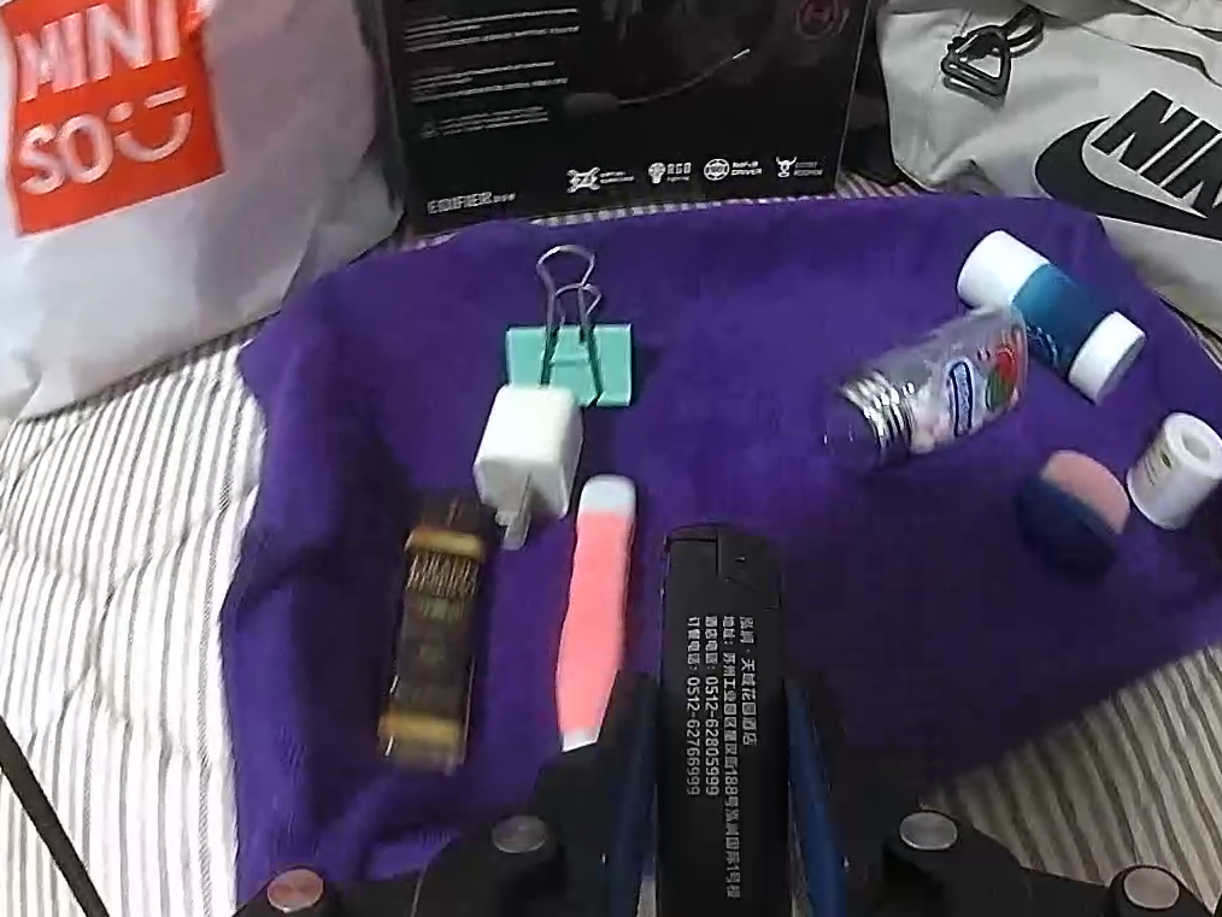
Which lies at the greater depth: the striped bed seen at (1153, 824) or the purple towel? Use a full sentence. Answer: Between the striped bed and the purple towel, the more distant from the lens is the purple towel.
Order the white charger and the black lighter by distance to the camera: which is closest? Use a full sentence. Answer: Of the white charger and the black lighter, the one in front from the camera's view is the black lighter.
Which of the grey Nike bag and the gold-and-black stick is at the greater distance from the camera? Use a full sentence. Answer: Of the pair the grey Nike bag and the gold-and-black stick, the one farther out is the grey Nike bag.
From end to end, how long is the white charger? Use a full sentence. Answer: The actual length of the white charger is close to 4.8 cm.
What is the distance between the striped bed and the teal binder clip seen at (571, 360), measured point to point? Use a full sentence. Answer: In the real scene, the striped bed and the teal binder clip are separated by 23.3 cm, point to point.
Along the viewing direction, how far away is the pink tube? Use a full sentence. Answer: Measured from the camera, the pink tube is 19.1 cm away.
